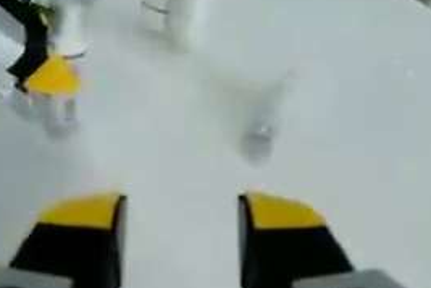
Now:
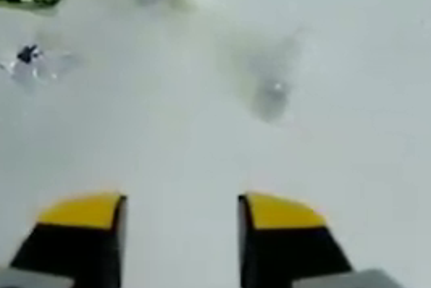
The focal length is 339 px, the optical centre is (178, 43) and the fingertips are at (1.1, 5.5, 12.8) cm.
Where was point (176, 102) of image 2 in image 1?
[169, 138]
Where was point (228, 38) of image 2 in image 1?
[220, 79]
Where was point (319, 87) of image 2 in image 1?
[306, 125]
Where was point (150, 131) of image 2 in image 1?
[144, 162]
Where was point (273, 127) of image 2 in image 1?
[259, 167]
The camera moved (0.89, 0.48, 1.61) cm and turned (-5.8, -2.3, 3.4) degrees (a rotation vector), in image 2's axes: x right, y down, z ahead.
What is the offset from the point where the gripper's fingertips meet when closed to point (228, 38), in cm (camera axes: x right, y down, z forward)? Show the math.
Same point in image 1: (220, 79)
Lens distortion: small
Without the rotation = (220, 79) rotated by (5.8, 2.3, -3.4) degrees = (235, 42)
Shift in x = 235 - 228 = 7 px, too small to triangulate
Estimated depth ≈ 35.9 cm
Right of the camera = (x - centre x) × depth / focal length = (228 - 178) × 35.9 / 339 = 5.3 cm
Down from the camera = (y - centre y) × depth / focal length = (38 - 43) × 35.9 / 339 = -0.5 cm
Offset = (right, down, depth) - fingertips = (5.3, -0.5, 35.9) - (1.1, 5.5, 12.8) = (4.2, -6.0, 23.1) cm
Between the fingers? no
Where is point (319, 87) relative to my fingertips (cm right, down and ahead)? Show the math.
Same point in image 1: (306, 125)
Lens distortion: too large to triangulate
Estimated depth ≈ 31.2 cm
Right of the camera ≈ 13.8 cm
Down from the camera ≈ 4.3 cm
Offset = (right, down, depth) - fingertips = (13.8, 4.3, 31.2) - (1.1, 5.5, 12.8) = (12.7, -1.2, 18.4) cm
Between the fingers? no
